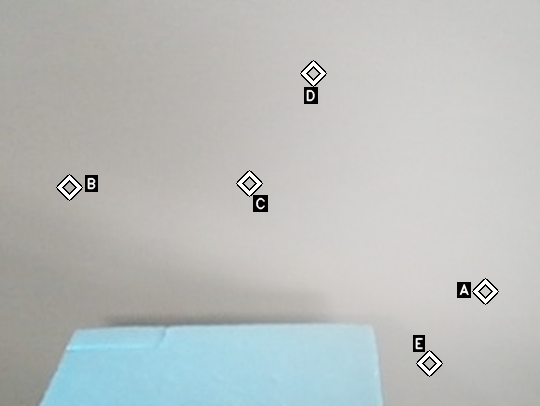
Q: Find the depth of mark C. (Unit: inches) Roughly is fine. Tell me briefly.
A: Roughly 6 inches from the viewpoint.
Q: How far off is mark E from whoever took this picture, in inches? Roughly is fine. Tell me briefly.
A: Approximately 7 inches.
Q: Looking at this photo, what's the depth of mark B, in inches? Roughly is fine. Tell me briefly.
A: It's 7 inches away.
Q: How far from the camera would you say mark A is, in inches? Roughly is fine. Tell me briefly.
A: Roughly 7 inches from the viewpoint.
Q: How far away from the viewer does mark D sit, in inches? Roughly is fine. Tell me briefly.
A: The camera is 6 inches from mark D.
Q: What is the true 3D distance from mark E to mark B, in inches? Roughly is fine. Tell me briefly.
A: Close to 3 inches.
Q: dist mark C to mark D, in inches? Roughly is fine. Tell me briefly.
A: Straight line: 1 inch.
